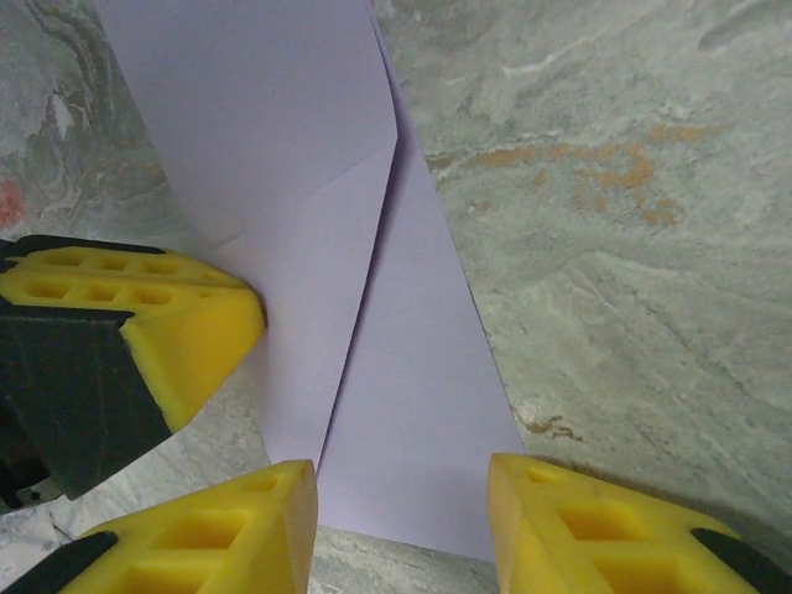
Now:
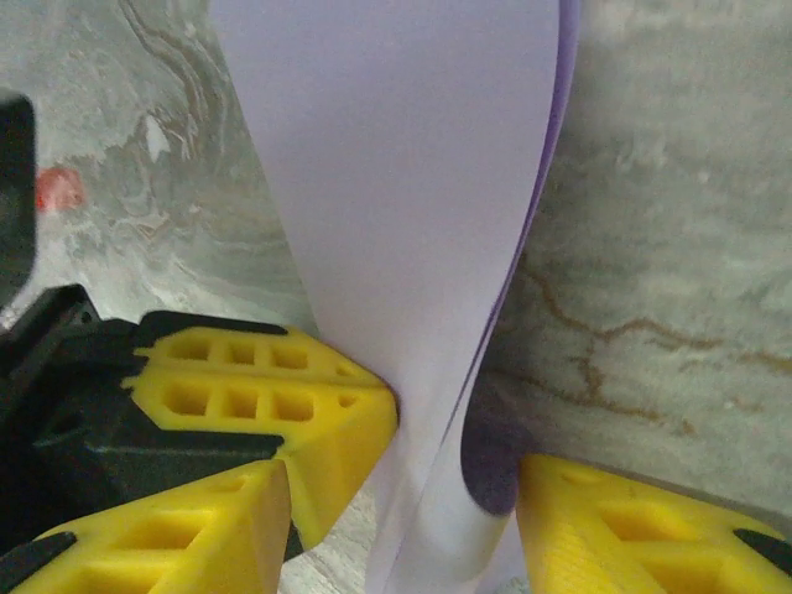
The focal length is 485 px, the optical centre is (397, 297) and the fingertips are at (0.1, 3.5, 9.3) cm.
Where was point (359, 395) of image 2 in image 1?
[220, 291]
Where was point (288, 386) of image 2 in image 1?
[152, 284]
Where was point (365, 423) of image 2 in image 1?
[226, 314]
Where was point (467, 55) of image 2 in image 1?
out of view
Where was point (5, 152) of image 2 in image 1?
out of view
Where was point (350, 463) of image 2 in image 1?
[214, 349]
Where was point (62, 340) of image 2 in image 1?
out of view
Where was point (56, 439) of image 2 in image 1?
out of view
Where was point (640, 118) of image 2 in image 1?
out of view
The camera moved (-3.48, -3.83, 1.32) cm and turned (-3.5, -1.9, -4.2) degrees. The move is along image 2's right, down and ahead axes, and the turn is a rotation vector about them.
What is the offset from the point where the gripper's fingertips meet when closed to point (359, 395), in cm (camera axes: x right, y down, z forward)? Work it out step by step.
Match in image 1: (220, 291)
Lens distortion: small
Without the rotation = (220, 291) rotated by (3.5, 1.9, 4.2) degrees = (239, 249)
Disparity in y = 249 − 395 = -146 px
Pixels from centre = 249 − 297 = -48 px
Depth = (focal length × move down − pixels from centre × move ahead) ÷ disparity = (485 × (-3.83) − (-48) × 1.32) ÷ (-146) = (-1857.55 − (-63.36)) ÷ (-146) = -1794.19 ÷ (-146) = 12.3 cm
Right of the camera = (x − centre x) × depth ÷ focal length = (359 − 397) × 12.3 ÷ 485 = -1.0 cm
Down from the camera = (y − centre y) × depth ÷ focal length = (395 − 297) × 12.3 ÷ 485 = 2.5 cm
From the fingertips = (right, down, depth) − fingertips = (-1.0, 2.5, 12.3) − (0.1, 3.5, 9.3) = (-1.1, -1.0, 3.0) cm
Would the fingertips close on that exact spot? no
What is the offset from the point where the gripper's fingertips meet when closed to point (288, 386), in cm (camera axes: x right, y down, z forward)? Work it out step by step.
Match in image 1: (152, 284)
Lens distortion: small
Without the rotation = (152, 284) rotated by (3.5, 1.9, 4.2) degrees = (173, 238)
Disparity in y = 238 − 386 = -148 px
Pixels from centre = 238 − 297 = -59 px
Depth = (focal length × move down − pixels from centre × move ahead) ÷ disparity = (485 × (-3.83) − (-59) × 1.32) ÷ (-148) = (-1857.55 − (-77.88)) ÷ (-148) = -1779.67 ÷ (-148) = 12.0 cm
Right of the camera = (x − centre x) × depth ÷ focal length = (288 − 397) × 12.0 ÷ 485 = -2.7 cm
Down from the camera = (y − centre y) × depth ÷ focal length = (386 − 297) × 12.0 ÷ 485 = 2.2 cm
From the fingertips = (right, down, depth) − fingertips = (-2.7, 2.2, 12.0) − (0.1, 3.5, 9.3) = (-2.8, -1.3, 2.7) cm
Would the fingertips close on that exact spot? no
